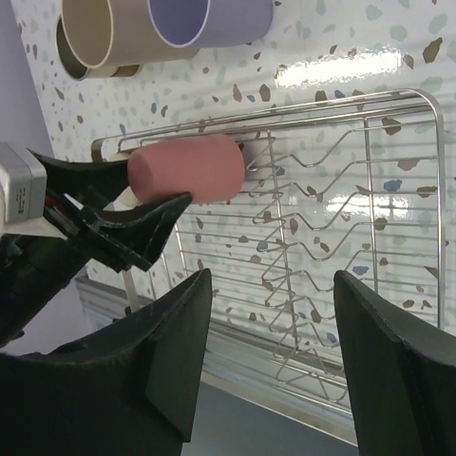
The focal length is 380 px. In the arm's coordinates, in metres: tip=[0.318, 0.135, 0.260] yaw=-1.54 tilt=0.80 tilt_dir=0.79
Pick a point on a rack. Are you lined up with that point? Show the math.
Rack: at (342, 192)
Going straight down, the gripper lands at: (432, 182)
Error right in the picture ≈ -0.090 m
Error up in the picture ≈ -0.021 m
Picture right, in the arm's axes = (cos(yaw), sin(yaw)) = (cos(-1.54), sin(-1.54)) = (0.031, -1.000)
Picture up, in the arm's axes = (-sin(yaw), cos(yaw)) = (1.000, 0.031)
Move = error right · picture right + error up · picture up = -0.090 · (0.031, -1.000) + (-0.021) · (1.000, 0.031) = (-0.024, 0.089) m
New position = tip + move = (0.318, 0.135) + (-0.024, 0.089) = (0.294, 0.224) m
Distance to move = √((-0.024)² + 0.089²) = 0.092 m
Lined up (within 0.02 m)? 0.092 ≥ 0.02, so no
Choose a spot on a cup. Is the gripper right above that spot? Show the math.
Cup: at (184, 23)
Going straight down, the gripper lands at: (432, 182)
Error right in the picture ≈ -0.223 m
Error up in the picture ≈ 0.141 m
Picture right, in the arm's axes = (cos(yaw), sin(yaw)) = (cos(-1.54), sin(-1.54)) = (0.031, -1.000)
Picture up, in the arm's axes = (-sin(yaw), cos(yaw)) = (1.000, 0.031)
Move = error right · picture right + error up · picture up = -0.223 · (0.031, -1.000) + 0.141 · (1.000, 0.031) = (0.134, 0.227) m
New position = tip + move = (0.318, 0.135) + (0.134, 0.227) = (0.452, 0.362) m
Distance to move = √(0.134² + 0.227²) = 0.264 m
Lined up (within 0.02 m)? 0.264 ≥ 0.02, so no
